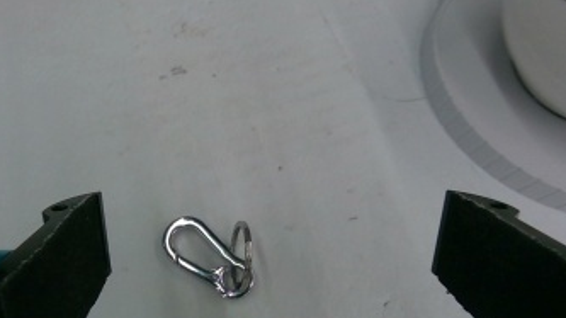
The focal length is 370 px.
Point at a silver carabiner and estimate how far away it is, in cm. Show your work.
Location: (230, 278)
Edge pixels: (167, 253), (250, 260)
Size in the image = √((250 − 167)² + (260 − 253)²) = 83 px
Real size ≈ 3.9 cm
Depth = focal length × real size ÷ size in the image = 370 × 3.9 ÷ 83 = 17.4 cm
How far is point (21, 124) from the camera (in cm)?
19.6
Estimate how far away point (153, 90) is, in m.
0.21
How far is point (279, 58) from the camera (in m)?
0.22
